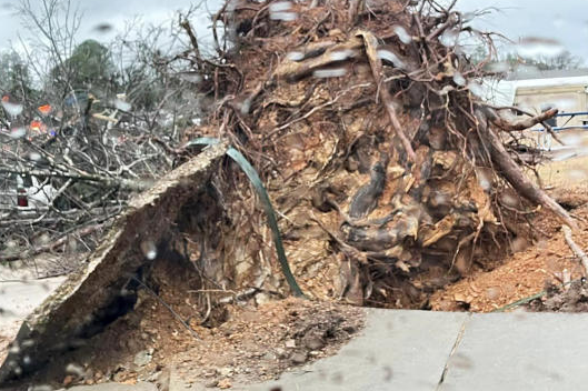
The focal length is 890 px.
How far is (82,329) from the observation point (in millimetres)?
5648

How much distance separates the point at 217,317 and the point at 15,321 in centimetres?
201

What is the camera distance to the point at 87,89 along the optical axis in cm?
1082

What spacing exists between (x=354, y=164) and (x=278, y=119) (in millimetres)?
804

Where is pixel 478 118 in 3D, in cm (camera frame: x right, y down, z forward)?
(163, -68, 791)

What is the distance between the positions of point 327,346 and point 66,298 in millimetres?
1617

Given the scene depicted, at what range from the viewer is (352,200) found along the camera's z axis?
7.04 m

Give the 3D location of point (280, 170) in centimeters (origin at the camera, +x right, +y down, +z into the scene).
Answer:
(-11, -20, 726)

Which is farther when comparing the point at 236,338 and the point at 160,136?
the point at 160,136

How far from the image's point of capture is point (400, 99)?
25.3 ft

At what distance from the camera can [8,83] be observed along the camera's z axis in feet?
34.0

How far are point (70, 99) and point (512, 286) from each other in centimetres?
527

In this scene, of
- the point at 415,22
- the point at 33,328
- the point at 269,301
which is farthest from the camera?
the point at 415,22

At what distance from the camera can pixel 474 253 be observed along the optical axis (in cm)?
724

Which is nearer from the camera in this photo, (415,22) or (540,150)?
(415,22)

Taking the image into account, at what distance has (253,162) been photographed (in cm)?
729

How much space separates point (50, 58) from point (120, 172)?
3002 millimetres

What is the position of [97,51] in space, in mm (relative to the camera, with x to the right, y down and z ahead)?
(-2648, -1937, 11890)

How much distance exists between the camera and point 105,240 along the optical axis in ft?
18.8

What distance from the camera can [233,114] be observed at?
788 cm

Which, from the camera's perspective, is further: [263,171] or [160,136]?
[160,136]

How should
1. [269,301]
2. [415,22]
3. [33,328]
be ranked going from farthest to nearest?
[415,22]
[269,301]
[33,328]

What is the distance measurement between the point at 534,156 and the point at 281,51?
289cm
